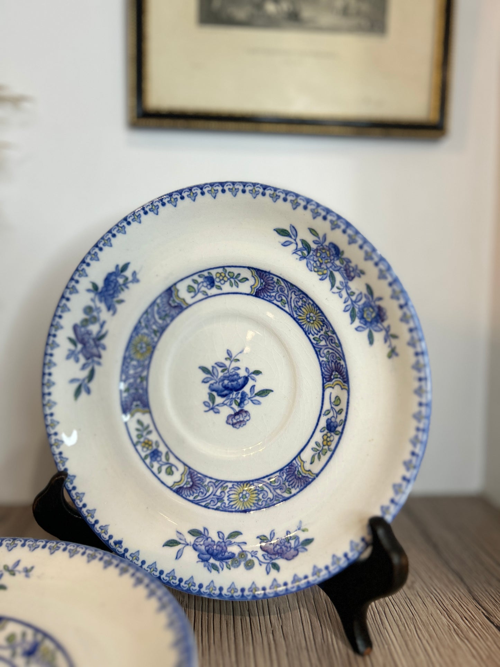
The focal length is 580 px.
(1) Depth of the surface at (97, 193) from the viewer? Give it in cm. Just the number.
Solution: 25.2
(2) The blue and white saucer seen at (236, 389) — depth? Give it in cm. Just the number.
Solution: 20.5
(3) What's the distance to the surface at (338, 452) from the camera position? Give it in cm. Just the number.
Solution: 19.5
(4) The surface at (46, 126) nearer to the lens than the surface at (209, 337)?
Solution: no
